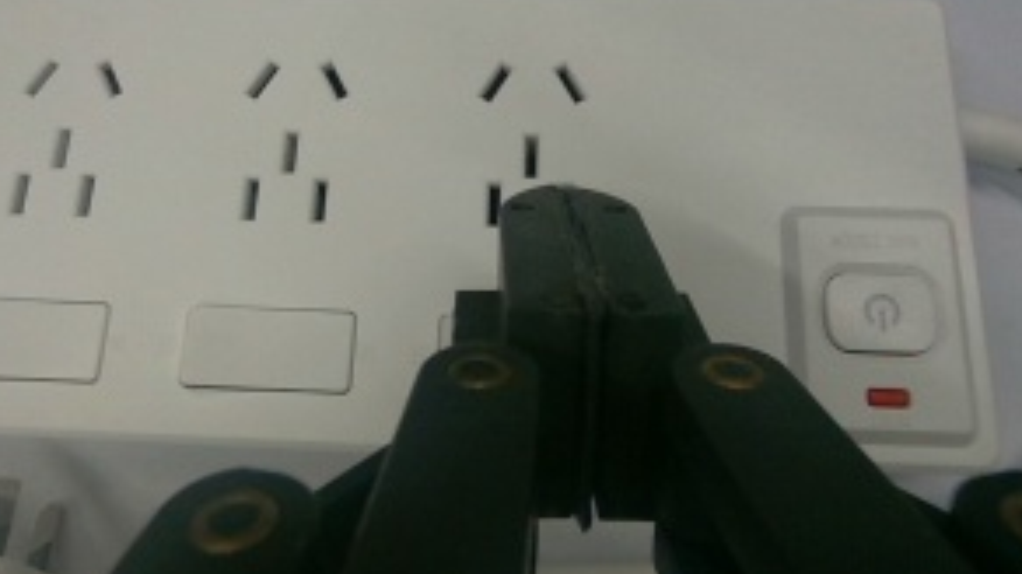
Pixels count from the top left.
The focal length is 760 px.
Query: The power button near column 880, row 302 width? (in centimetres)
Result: ~1.8 centimetres
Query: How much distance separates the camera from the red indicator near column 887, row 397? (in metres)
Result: ~0.122 metres
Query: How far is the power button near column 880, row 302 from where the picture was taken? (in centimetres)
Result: ~12.5 centimetres
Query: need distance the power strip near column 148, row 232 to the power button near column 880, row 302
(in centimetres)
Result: ~12.7 centimetres
